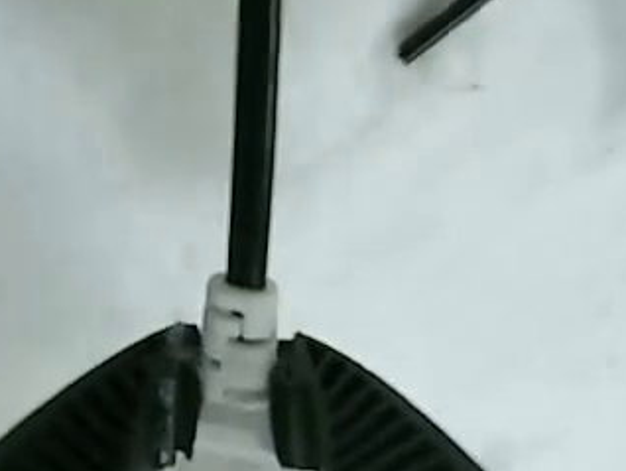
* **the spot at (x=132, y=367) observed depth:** 0.12m.
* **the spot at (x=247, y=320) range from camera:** 0.12m.
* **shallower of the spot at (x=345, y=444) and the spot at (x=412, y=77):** The spot at (x=345, y=444).
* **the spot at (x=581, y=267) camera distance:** 0.17m.
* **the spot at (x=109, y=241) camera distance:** 0.17m.
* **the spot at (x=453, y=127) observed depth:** 0.16m.
